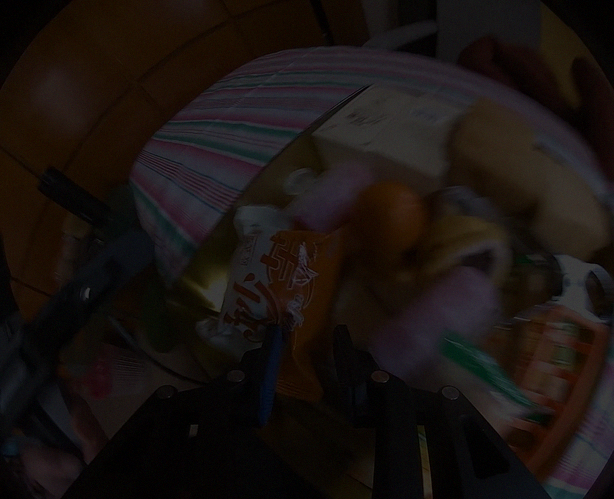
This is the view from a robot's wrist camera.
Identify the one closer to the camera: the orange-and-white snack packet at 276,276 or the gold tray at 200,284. orange-and-white snack packet
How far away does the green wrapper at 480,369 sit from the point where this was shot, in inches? 2.8
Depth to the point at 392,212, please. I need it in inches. 4.8
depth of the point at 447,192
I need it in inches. 4.2
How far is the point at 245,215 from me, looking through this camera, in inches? 5.5
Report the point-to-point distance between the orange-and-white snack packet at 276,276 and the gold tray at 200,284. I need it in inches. 2.8
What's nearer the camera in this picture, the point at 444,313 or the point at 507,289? point at 444,313
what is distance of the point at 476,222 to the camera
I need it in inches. 3.8
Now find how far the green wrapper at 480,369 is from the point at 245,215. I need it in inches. 5.9
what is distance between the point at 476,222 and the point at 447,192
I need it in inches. 0.9
